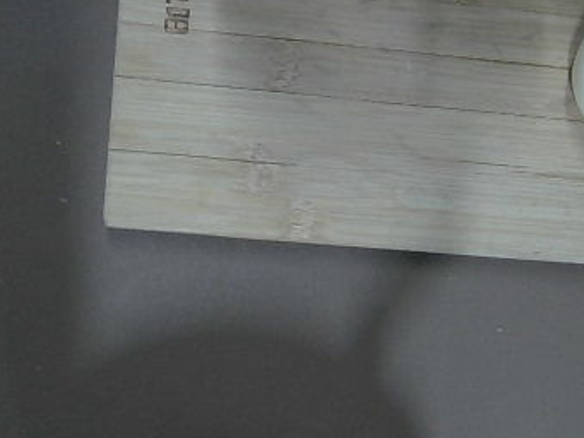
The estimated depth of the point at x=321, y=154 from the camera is thirty-four centimetres.
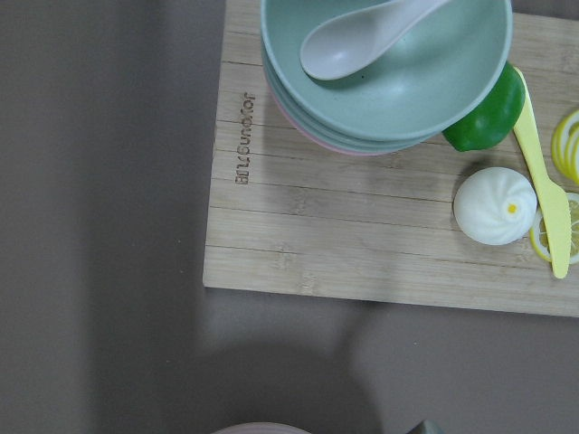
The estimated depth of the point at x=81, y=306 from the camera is thirty-four centimetres.
